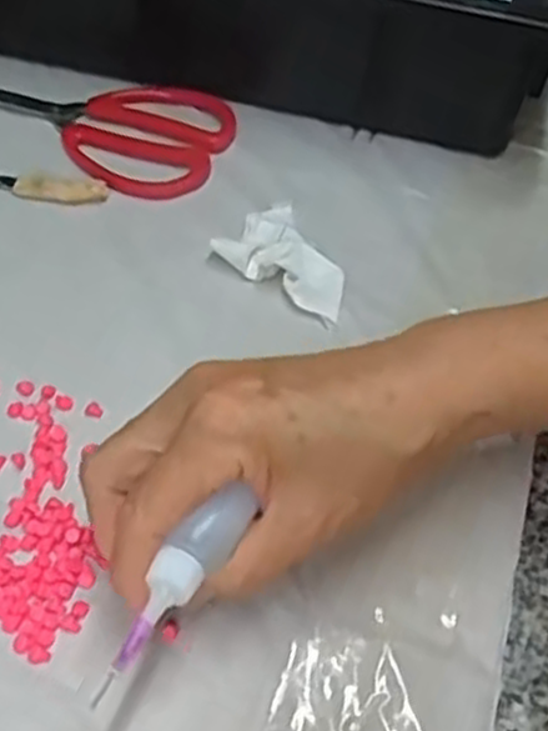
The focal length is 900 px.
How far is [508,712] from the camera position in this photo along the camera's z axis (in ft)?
1.06

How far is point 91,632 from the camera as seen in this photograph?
320mm

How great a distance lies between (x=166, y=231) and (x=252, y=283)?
0.06 metres

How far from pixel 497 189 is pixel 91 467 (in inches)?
12.01

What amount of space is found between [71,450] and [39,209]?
15.3 cm

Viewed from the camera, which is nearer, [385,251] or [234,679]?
[234,679]

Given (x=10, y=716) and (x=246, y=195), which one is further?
(x=246, y=195)

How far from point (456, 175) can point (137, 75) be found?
208 mm

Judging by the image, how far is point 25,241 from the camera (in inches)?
17.65

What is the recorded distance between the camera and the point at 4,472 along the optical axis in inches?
14.25

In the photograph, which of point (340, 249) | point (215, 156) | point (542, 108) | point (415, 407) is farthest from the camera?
point (542, 108)

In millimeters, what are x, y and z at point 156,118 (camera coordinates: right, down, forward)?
(-68, -142, 514)

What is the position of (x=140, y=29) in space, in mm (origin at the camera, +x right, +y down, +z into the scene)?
(-79, -197, 525)

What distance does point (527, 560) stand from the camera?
363 mm

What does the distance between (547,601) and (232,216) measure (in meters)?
0.24

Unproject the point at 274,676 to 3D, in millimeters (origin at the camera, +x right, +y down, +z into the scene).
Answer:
(0, 109, 315)

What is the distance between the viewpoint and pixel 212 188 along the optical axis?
48.1 cm

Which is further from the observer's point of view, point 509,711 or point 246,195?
point 246,195

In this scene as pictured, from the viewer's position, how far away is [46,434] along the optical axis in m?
0.37

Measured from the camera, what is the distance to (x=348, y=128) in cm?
52.5

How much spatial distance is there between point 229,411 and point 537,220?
279 mm

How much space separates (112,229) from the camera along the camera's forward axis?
45.7 cm

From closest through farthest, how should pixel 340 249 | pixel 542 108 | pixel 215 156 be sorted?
pixel 340 249
pixel 215 156
pixel 542 108
